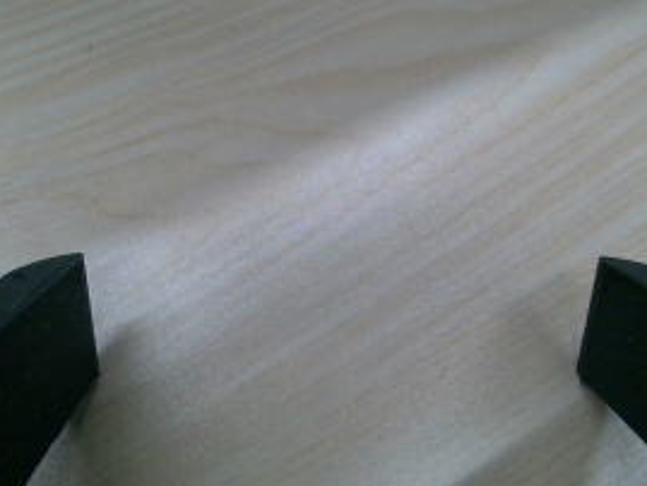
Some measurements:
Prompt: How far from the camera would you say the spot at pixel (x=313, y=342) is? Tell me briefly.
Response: From the viewpoint of this photo, the spot at pixel (x=313, y=342) is 16.0 cm away.

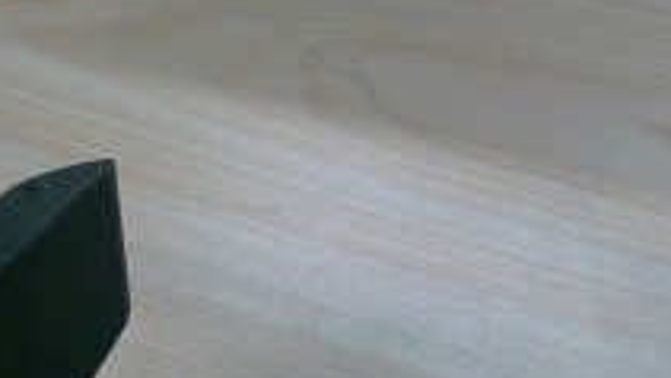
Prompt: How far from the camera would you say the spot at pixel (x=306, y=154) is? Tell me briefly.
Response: From the viewpoint of this photo, the spot at pixel (x=306, y=154) is 20.9 cm away.

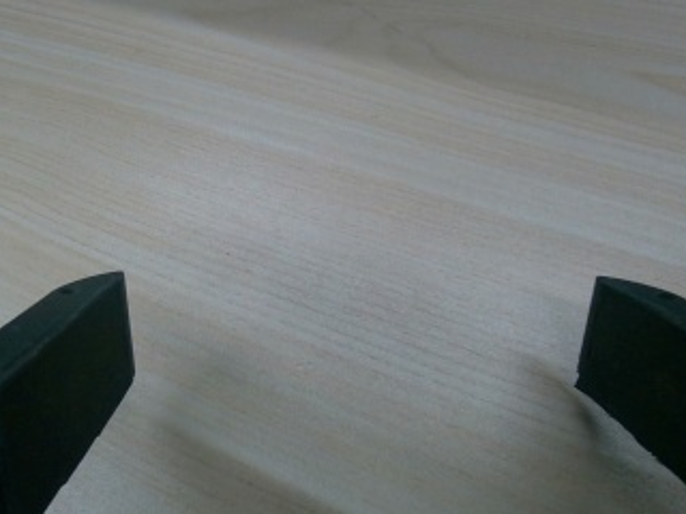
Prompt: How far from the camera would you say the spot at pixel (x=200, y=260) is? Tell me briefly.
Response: From the viewpoint of this photo, the spot at pixel (x=200, y=260) is 18.5 cm away.

